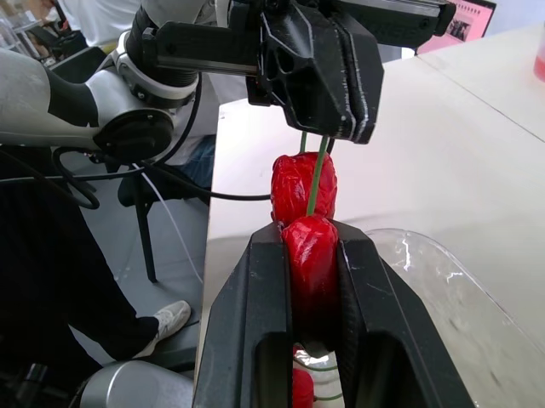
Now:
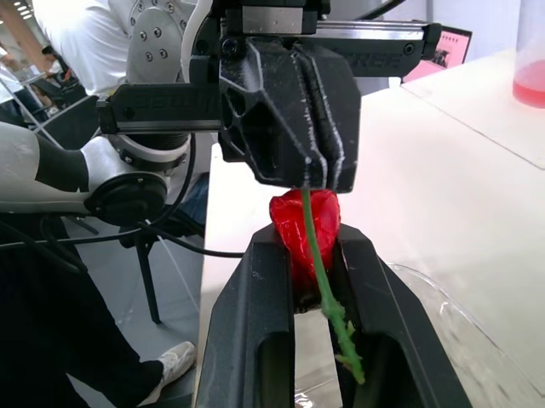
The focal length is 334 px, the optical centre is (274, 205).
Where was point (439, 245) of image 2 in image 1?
[450, 216]
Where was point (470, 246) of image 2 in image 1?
[480, 219]
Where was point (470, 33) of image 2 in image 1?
[494, 5]
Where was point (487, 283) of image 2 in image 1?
[495, 255]
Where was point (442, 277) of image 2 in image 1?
[451, 247]
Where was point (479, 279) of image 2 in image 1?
[488, 250]
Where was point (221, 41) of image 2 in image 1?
moved
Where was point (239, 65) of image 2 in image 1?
moved
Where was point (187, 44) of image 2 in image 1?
out of view
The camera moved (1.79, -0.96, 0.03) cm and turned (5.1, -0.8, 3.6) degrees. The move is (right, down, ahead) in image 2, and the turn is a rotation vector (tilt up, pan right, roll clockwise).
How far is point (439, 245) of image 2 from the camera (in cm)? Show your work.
Match in image 1: (450, 216)
Lens distortion: small
Without the rotation = (450, 216) rotated by (-5.1, 0.8, -3.6) degrees = (458, 235)
Parallax in x = 458 − 439 = 19 px
Pixels from centre = 458 − 274 = 184 px
Depth = (focal length × move right − pixels from centre × move ahead) ÷ parallax = (334 × 1.79 − 184 × 0.03) ÷ 19 = (597.86 − 5.52) ÷ 19 = 592.34 ÷ 19 = 31.2 cm
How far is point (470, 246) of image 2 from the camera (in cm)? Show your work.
Match in image 1: (480, 219)
Lens distortion: small
Without the rotation = (480, 219) rotated by (-5.1, 0.8, -3.6) degrees = (489, 236)
Parallax in x = 489 − 470 = 19 px
Pixels from centre = 489 − 274 = 215 px
Depth = (focal length × move right − pixels from centre × move ahead) ÷ parallax = (334 × 1.79 − 215 × 0.03) ÷ 19 = (597.86 − 6.45) ÷ 19 = 591.41 ÷ 19 = 31.1 cm
